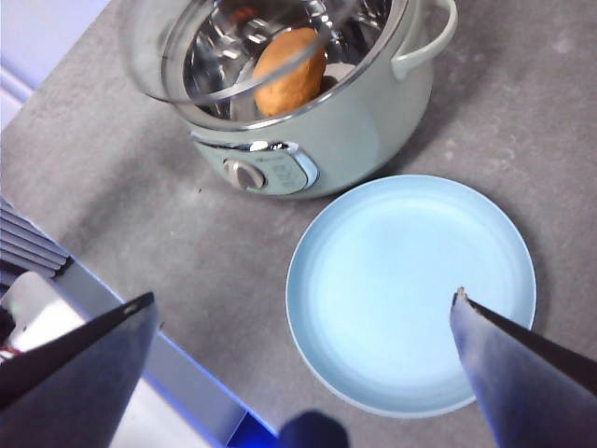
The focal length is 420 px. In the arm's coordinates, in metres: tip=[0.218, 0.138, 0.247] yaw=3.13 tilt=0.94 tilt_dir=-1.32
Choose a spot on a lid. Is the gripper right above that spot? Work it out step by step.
Lid: pixel (216, 39)
Spot straight below the gripper: (400, 401)
Offset right in the image ≈ -0.143 m
Offset up in the image ≈ 0.345 m
Image right, in the arm's axes = (cos(yaw), sin(yaw)) = (cos(3.13), sin(3.13)) = (-1.000, 0.012)
Image up, in the arm's axes = (-sin(yaw), cos(yaw)) = (-0.012, -1.000)
Move = offset right × image right + offset up × image up = -0.143 × (-1.000, 0.012) + 0.345 × (-0.012, -1.000) = (0.139, -0.347) m
Goal = tip + move = (0.218, 0.138) + (0.139, -0.347) = (0.357, -0.209) m
Length of the move = √(0.139² + (-0.347)²) = 0.374 m
Lined up (within 0.02 m)? 0.374 ≥ 0.02, so no
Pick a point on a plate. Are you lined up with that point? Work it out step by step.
Plate: pixel (380, 263)
Spot straight below the gripper: (400, 401)
Offset right in the image ≈ -0.005 m
Offset up in the image ≈ 0.115 m
Image right, in the arm's axes = (cos(yaw), sin(yaw)) = (cos(3.13), sin(3.13)) = (-1.000, 0.012)
Image up, in the arm's axes = (-sin(yaw), cos(yaw)) = (-0.012, -1.000)
Move = offset right × image right + offset up × image up = -0.005 × (-1.000, 0.012) + 0.115 × (-0.012, -1.000) = (0.004, -0.115) m
Goal = tip + move = (0.218, 0.138) + (0.004, -0.115) = (0.222, 0.023) m
Length of the move = √(0.004² + (-0.115)²) = 0.115 m
Lined up (within 0.02 m)? 0.115 ≥ 0.02, so no
